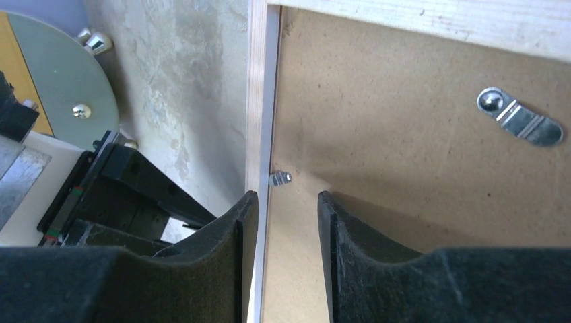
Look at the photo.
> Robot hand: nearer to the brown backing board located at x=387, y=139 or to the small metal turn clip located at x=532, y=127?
the brown backing board
